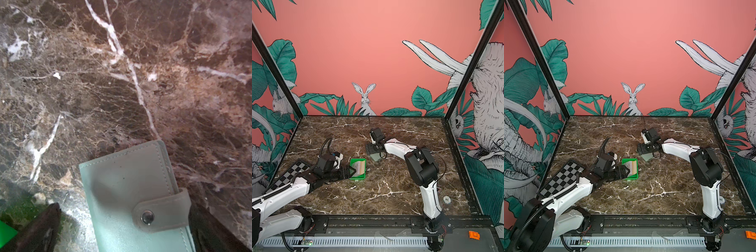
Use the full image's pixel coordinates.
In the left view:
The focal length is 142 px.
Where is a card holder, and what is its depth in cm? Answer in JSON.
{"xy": [130, 191], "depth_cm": 11.9}
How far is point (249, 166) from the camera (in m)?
0.117
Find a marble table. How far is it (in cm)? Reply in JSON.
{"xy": [119, 87], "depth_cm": 14.0}
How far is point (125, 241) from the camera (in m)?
0.117
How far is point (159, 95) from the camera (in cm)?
13.3
